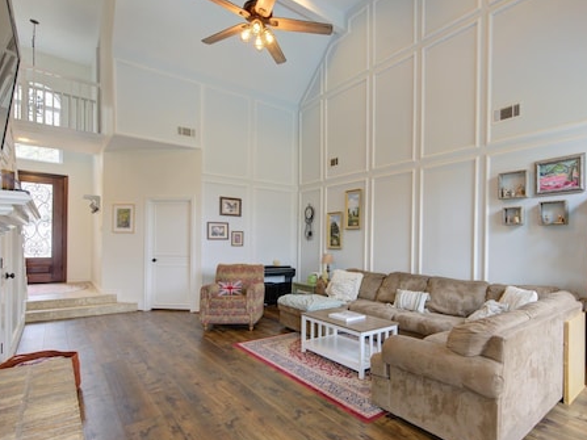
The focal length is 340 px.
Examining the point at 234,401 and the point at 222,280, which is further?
the point at 222,280

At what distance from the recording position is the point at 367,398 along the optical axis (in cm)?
270

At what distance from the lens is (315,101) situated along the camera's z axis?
701 cm

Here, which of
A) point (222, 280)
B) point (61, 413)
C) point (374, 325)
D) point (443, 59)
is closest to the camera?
point (61, 413)

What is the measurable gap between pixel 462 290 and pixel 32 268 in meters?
8.58

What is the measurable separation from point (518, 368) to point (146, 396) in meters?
2.88

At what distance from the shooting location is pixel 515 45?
3.85 meters

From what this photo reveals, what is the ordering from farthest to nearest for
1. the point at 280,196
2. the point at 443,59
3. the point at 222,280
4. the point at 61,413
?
1. the point at 280,196
2. the point at 222,280
3. the point at 443,59
4. the point at 61,413

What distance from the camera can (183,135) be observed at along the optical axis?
21.0 feet

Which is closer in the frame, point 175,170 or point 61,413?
point 61,413

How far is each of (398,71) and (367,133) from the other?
1.02m

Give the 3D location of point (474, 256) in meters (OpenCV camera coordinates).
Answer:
(2.33, 0.47, 4.11)

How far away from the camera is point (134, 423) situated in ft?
8.27

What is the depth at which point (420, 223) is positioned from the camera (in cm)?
479

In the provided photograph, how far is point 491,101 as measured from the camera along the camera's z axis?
4035mm

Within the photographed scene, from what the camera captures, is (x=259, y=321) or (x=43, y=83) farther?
(x=43, y=83)

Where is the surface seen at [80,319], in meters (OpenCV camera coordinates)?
(-3.35, 1.62, 5.73)

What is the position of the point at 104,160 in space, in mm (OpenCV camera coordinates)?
(-3359, -1035, 6651)

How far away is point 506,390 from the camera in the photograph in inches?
71.8

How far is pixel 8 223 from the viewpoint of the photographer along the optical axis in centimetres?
206

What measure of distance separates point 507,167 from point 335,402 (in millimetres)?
3266

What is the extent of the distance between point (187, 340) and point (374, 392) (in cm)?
281

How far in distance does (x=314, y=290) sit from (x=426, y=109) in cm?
339
